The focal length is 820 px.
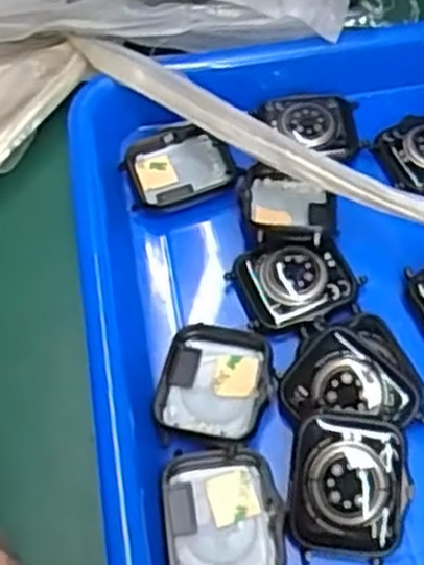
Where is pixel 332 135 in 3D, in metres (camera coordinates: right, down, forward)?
(0.052, -0.064, 0.347)

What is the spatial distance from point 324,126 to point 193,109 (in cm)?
6.0

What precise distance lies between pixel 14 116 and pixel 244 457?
17.1 centimetres

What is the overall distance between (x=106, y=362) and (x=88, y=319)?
0.02 meters

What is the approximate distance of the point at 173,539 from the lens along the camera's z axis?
0.927ft

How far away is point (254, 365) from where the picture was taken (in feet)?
1.02

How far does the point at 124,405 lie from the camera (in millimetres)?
309

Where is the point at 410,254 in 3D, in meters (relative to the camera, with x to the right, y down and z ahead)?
(0.080, -0.012, 0.328)

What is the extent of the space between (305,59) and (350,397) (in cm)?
15.8

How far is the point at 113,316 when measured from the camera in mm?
332

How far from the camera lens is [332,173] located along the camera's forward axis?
31.1 cm

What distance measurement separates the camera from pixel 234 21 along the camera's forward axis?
35.5 centimetres

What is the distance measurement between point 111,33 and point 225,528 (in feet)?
0.70

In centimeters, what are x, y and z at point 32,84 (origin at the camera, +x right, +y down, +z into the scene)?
(-8.0, -8.8, 35.6)

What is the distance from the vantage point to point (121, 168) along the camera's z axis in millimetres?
357

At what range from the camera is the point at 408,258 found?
0.33 metres

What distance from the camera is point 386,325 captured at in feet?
1.03

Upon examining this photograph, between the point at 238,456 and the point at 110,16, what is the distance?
195 millimetres
